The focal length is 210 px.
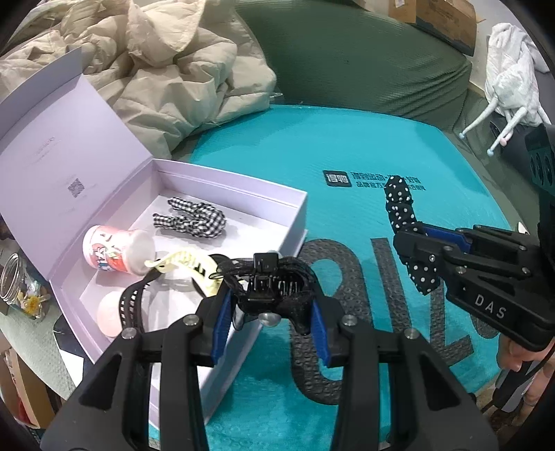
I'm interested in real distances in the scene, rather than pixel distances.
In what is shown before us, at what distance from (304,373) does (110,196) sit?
0.288 metres

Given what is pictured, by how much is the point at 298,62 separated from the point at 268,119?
0.642ft

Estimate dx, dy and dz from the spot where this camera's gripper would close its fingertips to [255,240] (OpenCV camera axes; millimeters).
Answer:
(-16, -16, 96)

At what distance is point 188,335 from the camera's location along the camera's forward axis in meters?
0.067

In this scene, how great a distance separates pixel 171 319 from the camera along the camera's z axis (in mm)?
174

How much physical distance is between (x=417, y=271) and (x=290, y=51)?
55.1cm

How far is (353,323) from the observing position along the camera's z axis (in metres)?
0.073

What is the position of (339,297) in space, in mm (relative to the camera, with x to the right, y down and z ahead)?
(67, 73, 193)

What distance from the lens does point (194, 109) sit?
0.323 m

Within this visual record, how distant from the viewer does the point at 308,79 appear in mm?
466

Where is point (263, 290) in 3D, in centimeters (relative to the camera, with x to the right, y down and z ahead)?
(-0.4, 3.2, 9.6)

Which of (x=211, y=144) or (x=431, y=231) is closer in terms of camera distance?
(x=431, y=231)

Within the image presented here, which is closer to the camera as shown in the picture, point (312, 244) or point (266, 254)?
point (266, 254)

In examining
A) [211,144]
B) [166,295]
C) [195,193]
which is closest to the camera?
[166,295]

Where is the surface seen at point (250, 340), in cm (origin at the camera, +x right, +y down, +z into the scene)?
(-1.7, 9.4, 15.2)

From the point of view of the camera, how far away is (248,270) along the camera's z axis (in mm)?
104

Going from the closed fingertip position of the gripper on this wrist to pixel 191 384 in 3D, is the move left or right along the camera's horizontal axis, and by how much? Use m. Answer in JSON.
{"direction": "left", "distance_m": 0.023}

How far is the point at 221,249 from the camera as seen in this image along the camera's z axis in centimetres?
22.1

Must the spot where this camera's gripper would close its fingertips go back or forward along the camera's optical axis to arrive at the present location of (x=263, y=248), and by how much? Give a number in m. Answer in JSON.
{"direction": "forward", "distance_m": 0.089}

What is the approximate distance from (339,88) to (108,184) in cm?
57.5

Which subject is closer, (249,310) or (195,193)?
(249,310)

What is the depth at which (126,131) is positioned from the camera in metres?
0.230

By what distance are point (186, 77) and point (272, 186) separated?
30.7 centimetres

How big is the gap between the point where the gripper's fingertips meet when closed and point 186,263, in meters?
0.076

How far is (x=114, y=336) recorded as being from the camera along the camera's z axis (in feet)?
0.452

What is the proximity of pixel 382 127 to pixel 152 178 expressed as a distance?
49.2cm

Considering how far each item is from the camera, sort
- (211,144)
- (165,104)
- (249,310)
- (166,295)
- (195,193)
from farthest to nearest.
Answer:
1. (211,144)
2. (165,104)
3. (195,193)
4. (166,295)
5. (249,310)
